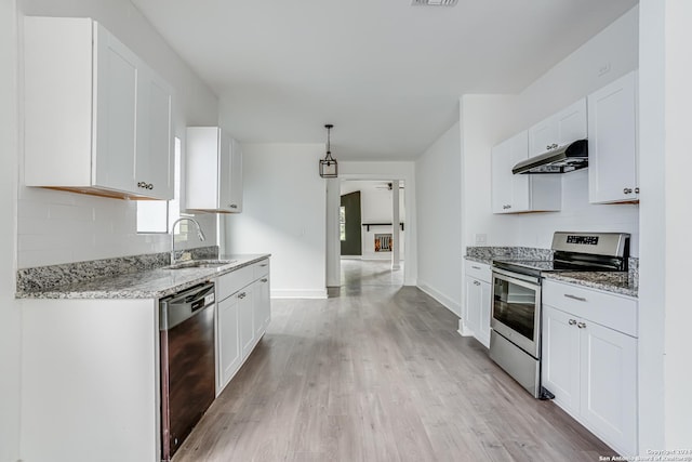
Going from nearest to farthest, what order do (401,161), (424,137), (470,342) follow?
1. (470,342)
2. (424,137)
3. (401,161)

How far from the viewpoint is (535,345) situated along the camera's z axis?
2.34 meters

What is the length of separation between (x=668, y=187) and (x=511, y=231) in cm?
249

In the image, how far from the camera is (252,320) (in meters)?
3.07

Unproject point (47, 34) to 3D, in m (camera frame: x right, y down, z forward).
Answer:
(-1.35, -0.89, 1.54)

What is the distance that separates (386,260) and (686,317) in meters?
11.3

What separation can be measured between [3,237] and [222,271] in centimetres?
112

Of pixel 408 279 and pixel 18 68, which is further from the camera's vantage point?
pixel 408 279

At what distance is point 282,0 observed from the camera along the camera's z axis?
2.18 m

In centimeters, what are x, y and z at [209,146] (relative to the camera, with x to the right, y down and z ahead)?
(-125, -77, 311)

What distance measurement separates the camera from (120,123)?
67.9 inches

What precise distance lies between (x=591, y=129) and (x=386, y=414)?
2.33 metres

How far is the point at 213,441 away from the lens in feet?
6.12

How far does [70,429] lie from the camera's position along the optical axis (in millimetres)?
1501

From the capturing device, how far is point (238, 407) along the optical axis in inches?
88.0

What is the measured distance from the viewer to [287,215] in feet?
19.1

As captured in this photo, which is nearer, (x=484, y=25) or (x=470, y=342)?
(x=484, y=25)

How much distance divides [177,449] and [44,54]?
1998 mm

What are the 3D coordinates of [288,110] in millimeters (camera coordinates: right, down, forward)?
(-715, -1484, 4207)

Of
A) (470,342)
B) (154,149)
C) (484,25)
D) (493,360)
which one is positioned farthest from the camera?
(470,342)

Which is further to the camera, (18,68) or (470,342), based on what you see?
(470,342)

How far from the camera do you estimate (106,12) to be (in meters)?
2.02

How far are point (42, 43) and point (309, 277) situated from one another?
4.62 meters
